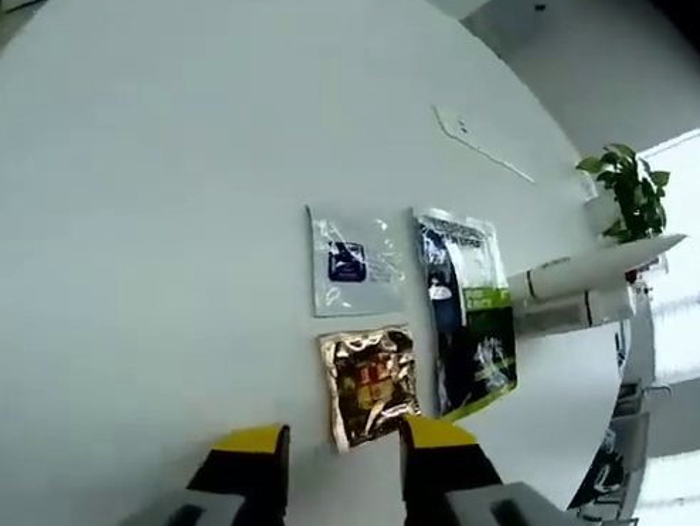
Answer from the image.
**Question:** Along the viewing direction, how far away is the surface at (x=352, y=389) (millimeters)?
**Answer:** Roughly 142 mm.

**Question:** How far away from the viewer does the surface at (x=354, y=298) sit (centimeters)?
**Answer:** 16.2 cm, roughly.

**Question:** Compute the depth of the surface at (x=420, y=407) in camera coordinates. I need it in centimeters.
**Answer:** I'd say 16.5 cm.

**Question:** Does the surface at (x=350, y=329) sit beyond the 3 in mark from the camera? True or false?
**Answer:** true

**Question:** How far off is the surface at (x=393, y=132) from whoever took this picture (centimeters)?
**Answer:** It's about 22.7 cm away.

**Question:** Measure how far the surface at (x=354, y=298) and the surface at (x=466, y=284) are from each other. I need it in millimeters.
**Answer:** 99 mm

